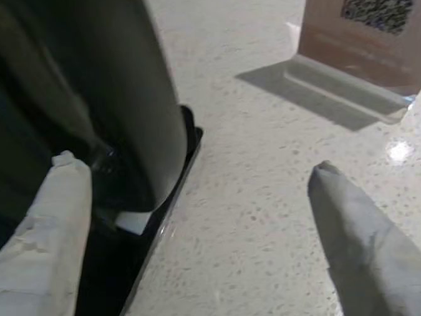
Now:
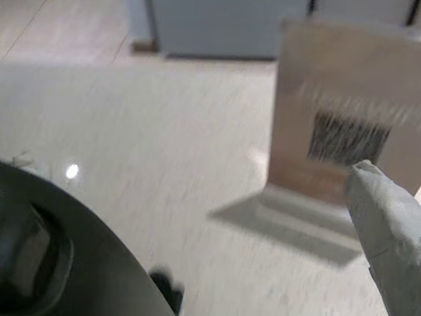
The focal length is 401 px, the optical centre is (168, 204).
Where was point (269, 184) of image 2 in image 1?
[299, 55]
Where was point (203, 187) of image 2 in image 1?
[236, 52]
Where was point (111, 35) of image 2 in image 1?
out of view
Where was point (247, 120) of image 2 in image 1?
out of view
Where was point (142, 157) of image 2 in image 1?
[182, 21]
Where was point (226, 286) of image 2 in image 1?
[243, 137]
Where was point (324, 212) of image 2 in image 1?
[348, 82]
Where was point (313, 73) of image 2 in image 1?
out of view
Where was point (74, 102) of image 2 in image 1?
out of view
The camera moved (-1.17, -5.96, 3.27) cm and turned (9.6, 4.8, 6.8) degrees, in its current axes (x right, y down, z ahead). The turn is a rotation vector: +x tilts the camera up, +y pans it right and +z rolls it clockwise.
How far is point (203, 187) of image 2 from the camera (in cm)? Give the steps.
In image 1: (236, 52)
Lens distortion: small
Corrected for the turn = (236, 52) rotated by (-9.6, -4.8, -6.8) degrees = (186, 121)
Shift in y = 121 − 187 = -66 px
Pixels from centre = 121 − 204 = -83 px
Depth = (focal length × move down − pixels from centre × move ahead) / shift = (401 × (-5.96) − (-83) × 3.27) / (-66) = (-2389.96 − (-271.41)) / (-66) = -2118.55 / (-66) = 32.1 cm
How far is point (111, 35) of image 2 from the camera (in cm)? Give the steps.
In image 1: out of view, so can't triangulate
Depth by eye ≈ 187.0 cm
